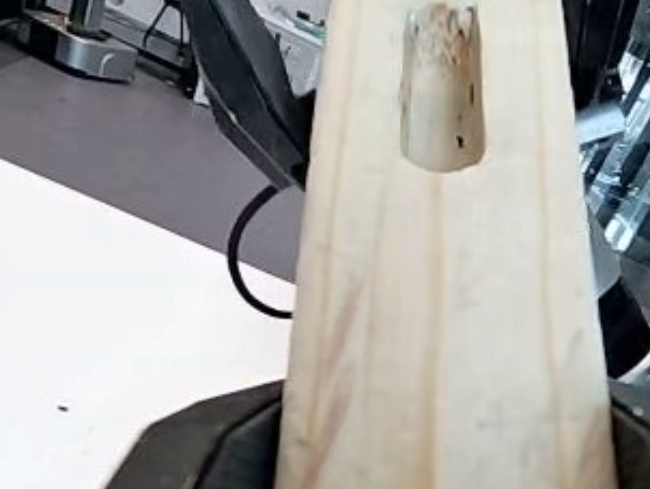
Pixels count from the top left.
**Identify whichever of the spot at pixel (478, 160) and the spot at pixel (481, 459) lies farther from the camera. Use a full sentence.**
As for the spot at pixel (478, 160) and the spot at pixel (481, 459), the farther away is the spot at pixel (478, 160).

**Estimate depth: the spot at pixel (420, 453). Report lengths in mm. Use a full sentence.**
Relative to the camera, the spot at pixel (420, 453) sits at a depth of 70 mm.

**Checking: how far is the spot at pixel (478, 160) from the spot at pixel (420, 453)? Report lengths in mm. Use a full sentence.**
The distance separating the spot at pixel (478, 160) and the spot at pixel (420, 453) is roughly 43 mm.

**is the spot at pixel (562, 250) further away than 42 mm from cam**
yes

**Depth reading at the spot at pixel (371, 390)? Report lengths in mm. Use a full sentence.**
From the viewpoint of this photo, the spot at pixel (371, 390) is 75 mm away.

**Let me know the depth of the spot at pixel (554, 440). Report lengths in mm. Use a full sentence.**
The distance from the camera to the spot at pixel (554, 440) is 69 mm.

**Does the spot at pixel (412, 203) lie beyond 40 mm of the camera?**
yes

